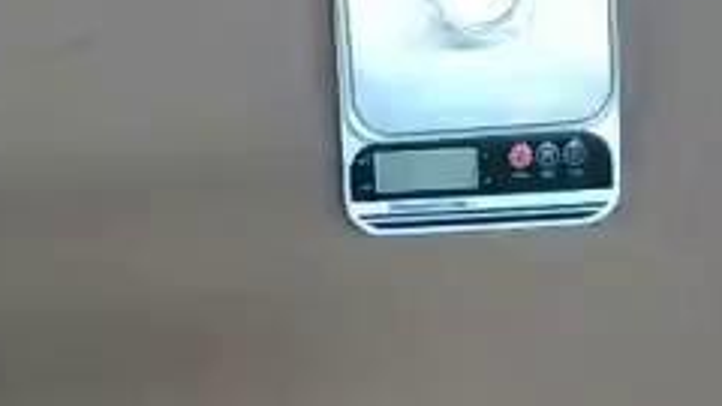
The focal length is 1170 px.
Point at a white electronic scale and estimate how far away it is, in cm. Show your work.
Pixel: (383, 67)
Edges: (336, 42), (618, 29)
Span in pixels = √((618 − 336)² + (42 − 29)²) = 282 px
True span ≈ 14.5 cm
Depth = focal length × true span / span in pixels = 1170 × 14.5 / 282 = 60.2 cm
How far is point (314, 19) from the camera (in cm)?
63.1
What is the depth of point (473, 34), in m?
0.600
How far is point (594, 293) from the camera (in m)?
0.649
